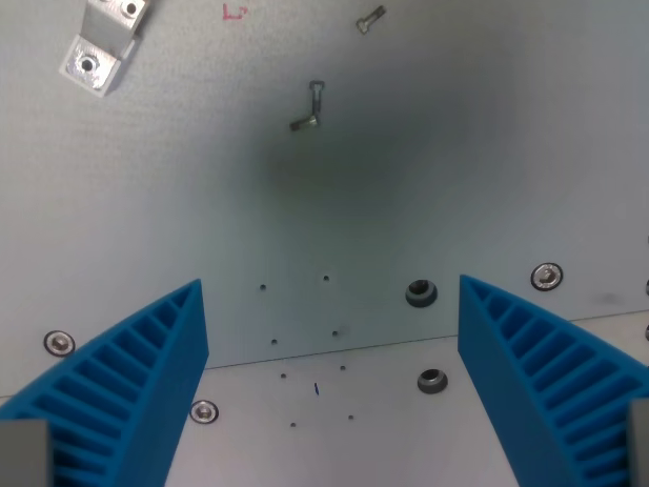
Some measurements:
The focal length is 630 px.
pixel (x=246, y=400) z-depth ... 326 millimetres
pixel (x=636, y=291) camera distance ... 303 millimetres
estimated depth of pixel (x=625, y=155) ... 275 millimetres
deeper of pixel (x=569, y=232) and pixel (x=425, y=450) ... Pixel (x=425, y=450)
pixel (x=236, y=87) distance from lens ... 260 millimetres
pixel (x=191, y=80) camera distance ... 258 millimetres
